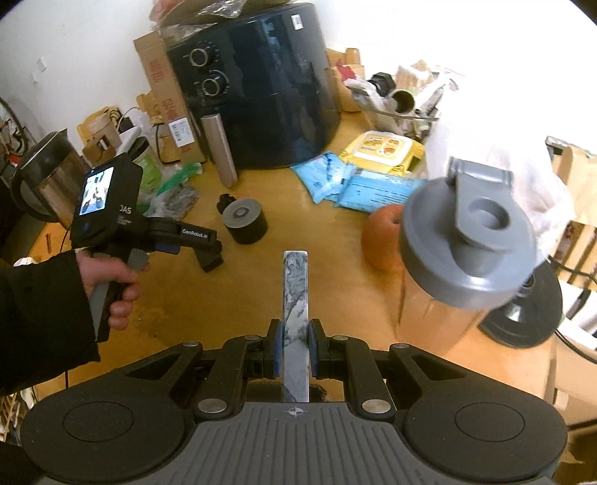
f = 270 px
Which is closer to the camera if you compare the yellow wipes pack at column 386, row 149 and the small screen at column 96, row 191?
small screen
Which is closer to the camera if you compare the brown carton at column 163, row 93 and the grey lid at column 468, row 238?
grey lid
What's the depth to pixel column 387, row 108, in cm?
35.9
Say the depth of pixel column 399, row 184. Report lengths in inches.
13.8
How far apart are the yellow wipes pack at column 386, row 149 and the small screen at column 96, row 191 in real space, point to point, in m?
0.398
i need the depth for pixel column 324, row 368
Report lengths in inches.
3.6
